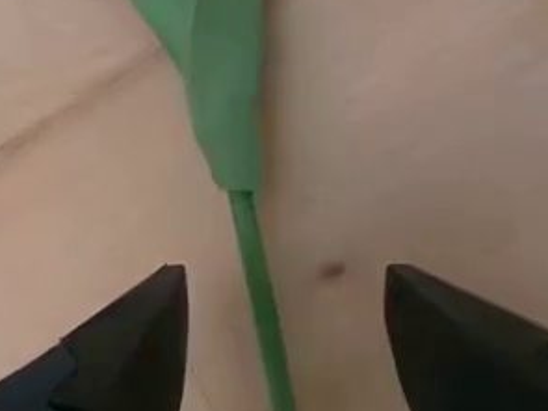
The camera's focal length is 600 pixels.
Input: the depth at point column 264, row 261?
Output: Roughly 11.6 cm.
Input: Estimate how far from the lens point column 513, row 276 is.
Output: Roughly 10.8 cm.
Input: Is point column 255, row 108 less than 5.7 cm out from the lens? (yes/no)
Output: No.
